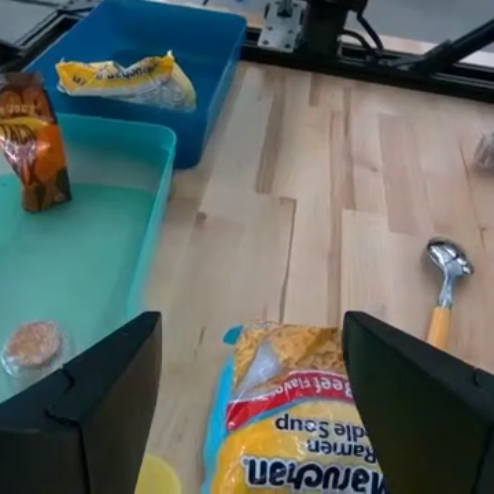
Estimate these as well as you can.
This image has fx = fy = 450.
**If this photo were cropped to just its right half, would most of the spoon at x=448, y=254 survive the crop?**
Yes.

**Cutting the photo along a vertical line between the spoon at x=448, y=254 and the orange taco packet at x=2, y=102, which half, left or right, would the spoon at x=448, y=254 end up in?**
Right.

